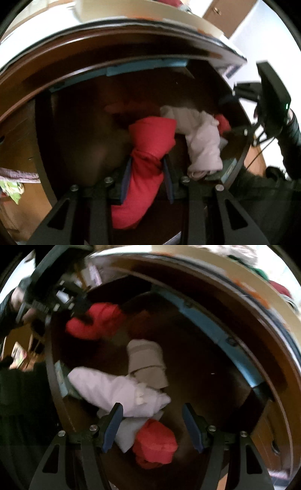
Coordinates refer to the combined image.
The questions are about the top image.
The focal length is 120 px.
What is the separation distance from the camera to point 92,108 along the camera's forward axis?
19.9 cm

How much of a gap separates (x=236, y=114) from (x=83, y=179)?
14.52 inches

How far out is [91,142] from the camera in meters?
0.177

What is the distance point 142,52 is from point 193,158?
0.180 meters

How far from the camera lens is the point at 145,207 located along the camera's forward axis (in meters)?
0.112

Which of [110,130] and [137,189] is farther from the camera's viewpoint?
[110,130]

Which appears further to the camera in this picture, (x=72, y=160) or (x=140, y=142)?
(x=72, y=160)

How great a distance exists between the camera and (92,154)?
0.559 ft

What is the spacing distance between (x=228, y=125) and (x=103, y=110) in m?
0.279

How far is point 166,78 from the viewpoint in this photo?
0.278m

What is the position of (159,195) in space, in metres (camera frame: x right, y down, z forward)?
(0.021, 0.111, 0.169)

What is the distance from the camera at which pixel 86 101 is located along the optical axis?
0.654ft

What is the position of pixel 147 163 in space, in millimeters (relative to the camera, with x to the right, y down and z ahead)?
(0, 35, 113)

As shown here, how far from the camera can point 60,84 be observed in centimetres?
18.0

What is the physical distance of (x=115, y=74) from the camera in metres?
0.239

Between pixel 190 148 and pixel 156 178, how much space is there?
3.94 inches

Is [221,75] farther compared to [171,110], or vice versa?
[221,75]
